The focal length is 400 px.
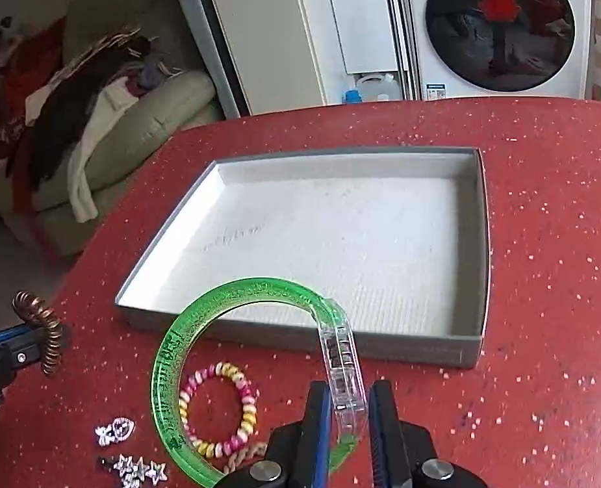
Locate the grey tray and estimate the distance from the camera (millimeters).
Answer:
(293,334), 256 millimeters

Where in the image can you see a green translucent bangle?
[202,363]

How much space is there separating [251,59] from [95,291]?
0.950 metres

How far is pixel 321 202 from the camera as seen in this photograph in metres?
0.390

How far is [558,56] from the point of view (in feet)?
3.320

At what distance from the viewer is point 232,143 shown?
55.6cm

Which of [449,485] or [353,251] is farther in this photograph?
[353,251]

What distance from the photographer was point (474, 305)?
0.249m

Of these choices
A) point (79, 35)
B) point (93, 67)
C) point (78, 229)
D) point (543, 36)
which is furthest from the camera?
point (79, 35)

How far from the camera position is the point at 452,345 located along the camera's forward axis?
0.700ft

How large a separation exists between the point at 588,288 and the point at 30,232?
159.4 cm

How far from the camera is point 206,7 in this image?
1040 millimetres

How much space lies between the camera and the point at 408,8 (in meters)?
1.041

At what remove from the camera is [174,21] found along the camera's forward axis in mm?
1317

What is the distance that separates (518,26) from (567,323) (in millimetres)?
1194

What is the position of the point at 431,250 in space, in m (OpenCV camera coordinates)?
(0.104, 0.004, 0.307)

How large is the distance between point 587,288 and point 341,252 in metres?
0.200

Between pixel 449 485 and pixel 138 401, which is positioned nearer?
pixel 449 485

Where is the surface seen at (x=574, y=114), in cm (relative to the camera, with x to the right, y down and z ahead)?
(35.1, -18.5, 41.7)
